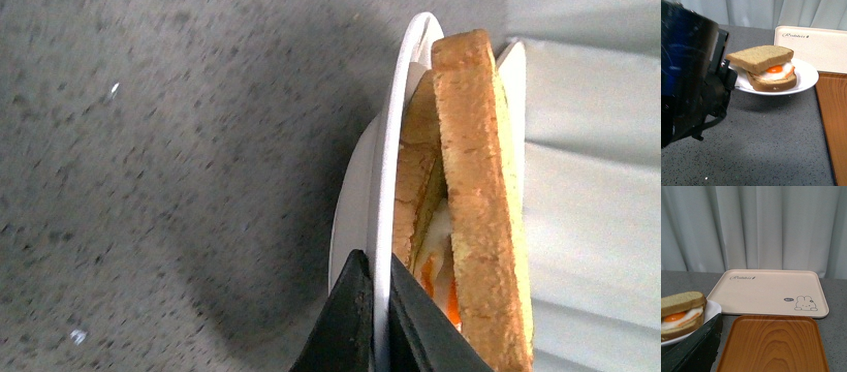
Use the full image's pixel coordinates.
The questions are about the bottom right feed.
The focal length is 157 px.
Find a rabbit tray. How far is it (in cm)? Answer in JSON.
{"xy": [766, 292], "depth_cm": 54.3}
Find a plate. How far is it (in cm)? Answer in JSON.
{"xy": [715, 307], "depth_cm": 42.3}
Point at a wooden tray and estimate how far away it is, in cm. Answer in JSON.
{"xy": [771, 347], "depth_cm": 35.7}
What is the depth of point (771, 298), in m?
0.513
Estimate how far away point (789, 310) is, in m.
0.463
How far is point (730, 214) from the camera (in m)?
0.530
